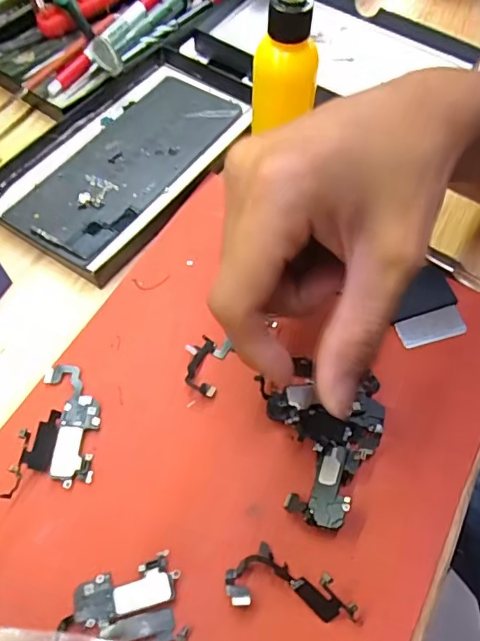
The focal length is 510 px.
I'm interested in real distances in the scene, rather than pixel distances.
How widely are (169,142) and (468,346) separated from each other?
216 millimetres

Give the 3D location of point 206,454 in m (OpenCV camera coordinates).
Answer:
(-0.015, 0.061, 0.229)

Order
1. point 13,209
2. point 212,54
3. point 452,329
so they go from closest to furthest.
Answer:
point 452,329 < point 13,209 < point 212,54

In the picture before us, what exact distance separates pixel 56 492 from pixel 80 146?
21.9 centimetres

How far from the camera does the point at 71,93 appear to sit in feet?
1.159

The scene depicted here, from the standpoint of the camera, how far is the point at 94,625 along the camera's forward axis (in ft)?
0.620

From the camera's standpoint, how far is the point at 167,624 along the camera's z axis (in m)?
0.191

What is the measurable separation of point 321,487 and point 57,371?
5.29 inches

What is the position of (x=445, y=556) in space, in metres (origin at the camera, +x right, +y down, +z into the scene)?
(0.090, 0.103, 0.215)

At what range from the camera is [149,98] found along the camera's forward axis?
1.170 feet

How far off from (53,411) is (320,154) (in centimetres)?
15.9

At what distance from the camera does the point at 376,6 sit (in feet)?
1.382

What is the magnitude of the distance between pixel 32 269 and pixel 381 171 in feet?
0.643

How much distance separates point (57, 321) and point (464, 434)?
0.212 meters

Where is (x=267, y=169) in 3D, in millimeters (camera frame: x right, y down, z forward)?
(9, -49, 170)

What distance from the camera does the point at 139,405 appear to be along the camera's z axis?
0.792 ft

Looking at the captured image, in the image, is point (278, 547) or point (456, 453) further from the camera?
point (456, 453)

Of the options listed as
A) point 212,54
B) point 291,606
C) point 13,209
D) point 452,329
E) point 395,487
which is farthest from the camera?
point 212,54

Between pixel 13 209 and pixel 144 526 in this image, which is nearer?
pixel 144 526

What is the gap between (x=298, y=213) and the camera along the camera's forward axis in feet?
0.559

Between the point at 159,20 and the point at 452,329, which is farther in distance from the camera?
the point at 159,20

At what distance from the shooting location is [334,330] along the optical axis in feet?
0.624

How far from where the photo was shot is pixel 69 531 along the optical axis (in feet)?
0.684
